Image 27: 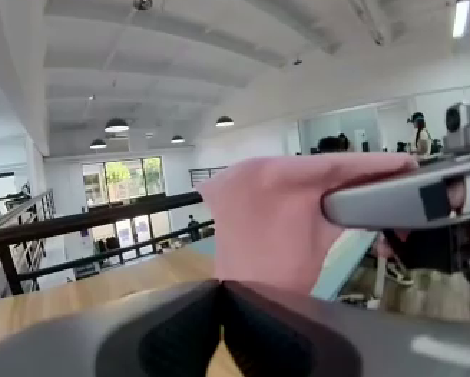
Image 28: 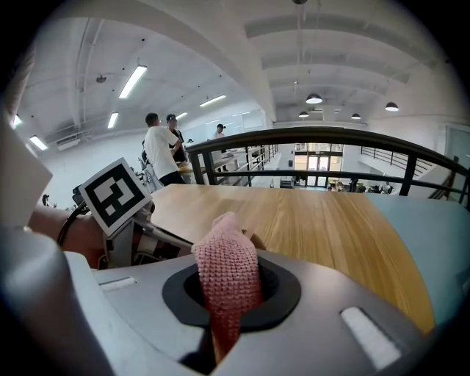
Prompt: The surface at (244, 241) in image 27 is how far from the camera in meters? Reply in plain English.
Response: About 0.14 m from the camera.

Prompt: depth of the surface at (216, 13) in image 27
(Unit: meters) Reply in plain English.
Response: About 3.26 m from the camera.

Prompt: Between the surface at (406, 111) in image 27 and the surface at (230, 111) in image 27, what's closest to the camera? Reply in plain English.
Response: The surface at (406, 111) in image 27 is nearer.

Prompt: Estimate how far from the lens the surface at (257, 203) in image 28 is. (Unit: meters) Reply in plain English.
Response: Looks like 0.39 m.

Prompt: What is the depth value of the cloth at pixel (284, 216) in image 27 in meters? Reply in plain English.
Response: The cloth at pixel (284, 216) in image 27 sits about 0.14 m away.

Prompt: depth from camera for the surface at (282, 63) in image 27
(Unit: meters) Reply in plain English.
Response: Around 5.69 m.

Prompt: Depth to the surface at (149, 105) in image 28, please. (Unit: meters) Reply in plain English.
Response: Depth: 3.63 m.

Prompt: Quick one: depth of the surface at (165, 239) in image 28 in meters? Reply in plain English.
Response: Maybe 0.12 m.

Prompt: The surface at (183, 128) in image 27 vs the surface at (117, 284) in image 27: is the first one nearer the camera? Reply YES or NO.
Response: NO

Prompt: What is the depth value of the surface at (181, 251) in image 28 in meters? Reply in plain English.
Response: About 0.13 m from the camera.

